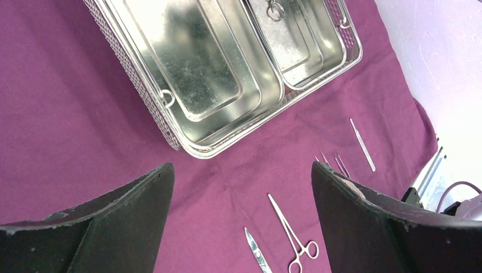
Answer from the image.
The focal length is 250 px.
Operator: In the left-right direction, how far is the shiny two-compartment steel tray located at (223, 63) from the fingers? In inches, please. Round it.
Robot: left 1 in
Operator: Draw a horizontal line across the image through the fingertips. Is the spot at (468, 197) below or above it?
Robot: below
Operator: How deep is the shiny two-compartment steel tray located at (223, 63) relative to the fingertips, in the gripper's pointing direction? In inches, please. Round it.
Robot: about 8 in
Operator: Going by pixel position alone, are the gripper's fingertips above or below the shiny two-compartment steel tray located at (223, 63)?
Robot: below
